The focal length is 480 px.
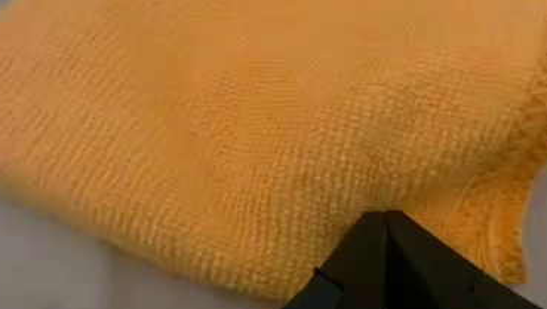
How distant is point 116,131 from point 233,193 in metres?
0.031

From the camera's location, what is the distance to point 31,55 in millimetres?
124

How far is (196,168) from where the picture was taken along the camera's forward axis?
111 millimetres

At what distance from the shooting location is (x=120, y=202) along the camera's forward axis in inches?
4.23

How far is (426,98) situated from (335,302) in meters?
0.059

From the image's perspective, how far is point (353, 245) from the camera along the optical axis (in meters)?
0.083

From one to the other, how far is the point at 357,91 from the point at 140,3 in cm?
6.4

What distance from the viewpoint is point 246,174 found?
109 millimetres

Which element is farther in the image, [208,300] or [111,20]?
[111,20]

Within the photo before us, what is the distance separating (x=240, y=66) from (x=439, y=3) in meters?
0.055

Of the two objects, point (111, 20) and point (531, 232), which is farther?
point (111, 20)

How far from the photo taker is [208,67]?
0.405ft

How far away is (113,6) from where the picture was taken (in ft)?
0.430

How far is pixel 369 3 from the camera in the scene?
127 mm

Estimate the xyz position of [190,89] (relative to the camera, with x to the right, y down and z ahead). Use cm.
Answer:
(-2.0, -1.6, 12.1)

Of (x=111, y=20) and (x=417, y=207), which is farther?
(x=111, y=20)

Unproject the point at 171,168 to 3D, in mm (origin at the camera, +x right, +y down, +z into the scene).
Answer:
(-22, 3, 111)

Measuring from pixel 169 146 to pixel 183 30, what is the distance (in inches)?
1.34

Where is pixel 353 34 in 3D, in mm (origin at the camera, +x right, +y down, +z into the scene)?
(21, -31, 122)

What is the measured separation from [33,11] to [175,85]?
0.043 meters

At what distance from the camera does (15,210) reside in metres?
0.114
